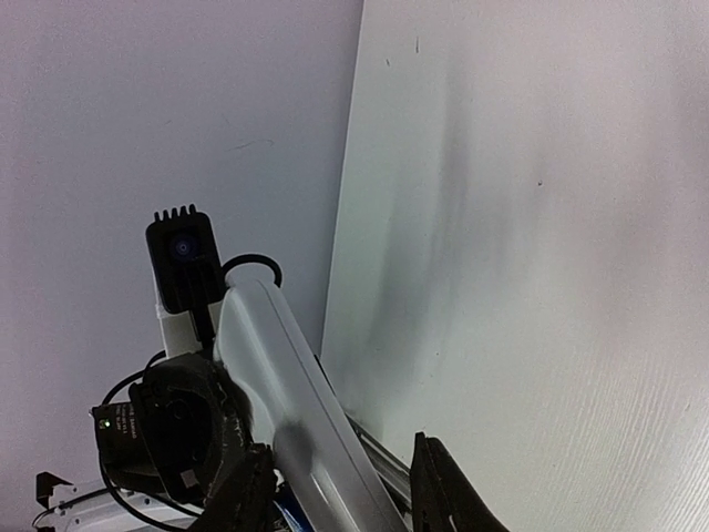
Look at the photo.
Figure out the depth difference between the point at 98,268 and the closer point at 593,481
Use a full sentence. The difference in camera distance, the point at 98,268 minus the point at 593,481, is 22.8 cm.
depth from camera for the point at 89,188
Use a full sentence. Relative to the camera, the point at 89,188 sits at a depth of 42.7 cm.
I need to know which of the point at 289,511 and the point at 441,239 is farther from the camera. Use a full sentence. Of the point at 289,511 and the point at 441,239, the one farther from the camera is the point at 441,239.
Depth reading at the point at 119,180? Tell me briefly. The point at 119,180 sits 44.9 cm from the camera.
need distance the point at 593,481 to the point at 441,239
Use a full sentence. The point at 593,481 and the point at 441,239 sit about 27.4 cm from each other.
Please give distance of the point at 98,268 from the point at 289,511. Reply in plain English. Straight-line distance, the point at 98,268 to the point at 289,511: 48.9 cm.
